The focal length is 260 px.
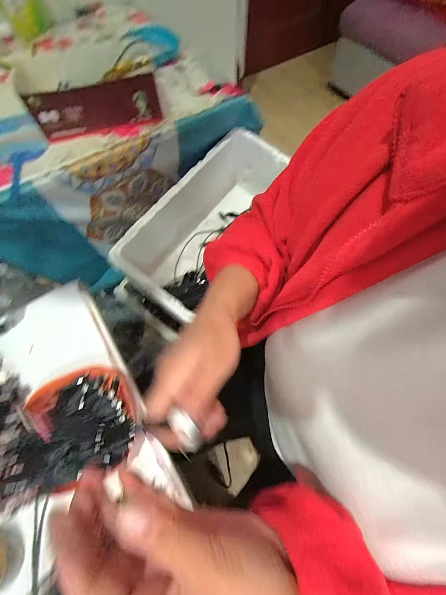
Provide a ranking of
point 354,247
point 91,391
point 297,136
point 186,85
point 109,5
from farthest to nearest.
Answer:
point 297,136, point 109,5, point 186,85, point 91,391, point 354,247

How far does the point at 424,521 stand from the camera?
0.162m

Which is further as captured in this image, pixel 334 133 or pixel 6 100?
pixel 6 100

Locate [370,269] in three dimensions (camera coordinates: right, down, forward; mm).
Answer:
(102, -19, 179)

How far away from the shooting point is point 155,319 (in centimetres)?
77.4

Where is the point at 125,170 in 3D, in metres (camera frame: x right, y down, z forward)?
(-0.226, -0.295, 0.604)

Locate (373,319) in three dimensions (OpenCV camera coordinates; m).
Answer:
(0.104, 0.016, 0.181)

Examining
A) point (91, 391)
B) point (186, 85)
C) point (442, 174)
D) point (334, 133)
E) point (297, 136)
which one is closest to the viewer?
point (442, 174)

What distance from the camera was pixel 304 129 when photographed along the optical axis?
1504 millimetres

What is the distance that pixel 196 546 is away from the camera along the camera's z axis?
138 millimetres

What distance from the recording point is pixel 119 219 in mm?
711

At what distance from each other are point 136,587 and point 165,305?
485mm

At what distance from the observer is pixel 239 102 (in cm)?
61.8

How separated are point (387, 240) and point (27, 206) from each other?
63.1 centimetres

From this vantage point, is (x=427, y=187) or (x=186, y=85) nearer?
(x=427, y=187)

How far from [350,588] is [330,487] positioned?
8.5 centimetres

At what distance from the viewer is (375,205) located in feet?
0.582

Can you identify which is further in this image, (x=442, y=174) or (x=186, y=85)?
(x=186, y=85)

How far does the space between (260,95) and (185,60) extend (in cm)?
92.6

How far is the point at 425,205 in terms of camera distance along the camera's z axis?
147 mm

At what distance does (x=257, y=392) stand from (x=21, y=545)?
0.387m

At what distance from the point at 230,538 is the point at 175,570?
3.3 cm

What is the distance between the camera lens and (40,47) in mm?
673
